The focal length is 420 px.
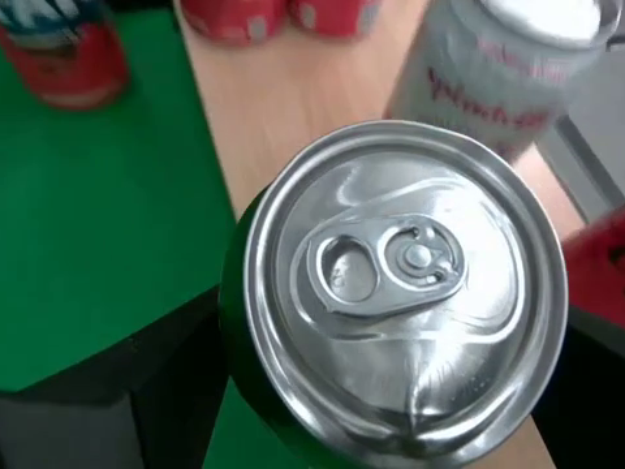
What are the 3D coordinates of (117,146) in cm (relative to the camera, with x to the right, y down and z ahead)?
(-12.5, -5.7, 27.7)

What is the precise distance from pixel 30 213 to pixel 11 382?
94mm

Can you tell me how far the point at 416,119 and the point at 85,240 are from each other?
0.645ft

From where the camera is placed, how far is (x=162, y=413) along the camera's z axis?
0.067 m

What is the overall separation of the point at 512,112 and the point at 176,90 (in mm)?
238

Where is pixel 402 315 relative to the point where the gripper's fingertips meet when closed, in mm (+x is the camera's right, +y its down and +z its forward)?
(-2, -4, -39)

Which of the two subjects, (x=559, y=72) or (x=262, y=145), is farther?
(x=262, y=145)

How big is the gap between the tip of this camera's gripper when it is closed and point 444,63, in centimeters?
8.8

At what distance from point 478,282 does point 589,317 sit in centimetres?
2.9

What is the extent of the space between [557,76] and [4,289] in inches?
10.83

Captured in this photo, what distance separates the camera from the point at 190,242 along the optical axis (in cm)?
25.5

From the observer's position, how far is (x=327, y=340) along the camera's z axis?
0.069 m

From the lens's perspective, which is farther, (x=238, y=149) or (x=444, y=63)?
(x=238, y=149)

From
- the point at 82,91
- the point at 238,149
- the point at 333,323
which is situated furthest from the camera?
the point at 82,91

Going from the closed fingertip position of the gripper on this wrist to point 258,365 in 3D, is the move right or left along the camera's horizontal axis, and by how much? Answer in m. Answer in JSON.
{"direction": "left", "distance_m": 0.025}

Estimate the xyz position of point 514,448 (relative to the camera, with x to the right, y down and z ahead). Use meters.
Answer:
(0.091, 0.097, 0.185)

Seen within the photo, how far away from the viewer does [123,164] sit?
10.70 inches

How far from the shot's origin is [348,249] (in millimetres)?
73

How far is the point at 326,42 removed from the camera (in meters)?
0.279

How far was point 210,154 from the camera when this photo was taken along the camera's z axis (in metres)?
0.282

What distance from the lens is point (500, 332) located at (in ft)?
0.233

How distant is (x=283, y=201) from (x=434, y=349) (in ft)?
0.119

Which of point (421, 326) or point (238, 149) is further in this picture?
point (238, 149)

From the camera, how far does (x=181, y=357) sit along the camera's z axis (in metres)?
0.072

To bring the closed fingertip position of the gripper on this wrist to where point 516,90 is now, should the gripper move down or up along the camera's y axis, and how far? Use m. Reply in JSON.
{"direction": "up", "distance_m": 0.065}

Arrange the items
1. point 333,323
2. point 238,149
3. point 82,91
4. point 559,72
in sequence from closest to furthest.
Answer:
point 333,323
point 559,72
point 238,149
point 82,91

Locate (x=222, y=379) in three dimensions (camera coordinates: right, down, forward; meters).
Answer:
(-0.019, 0.031, 0.091)
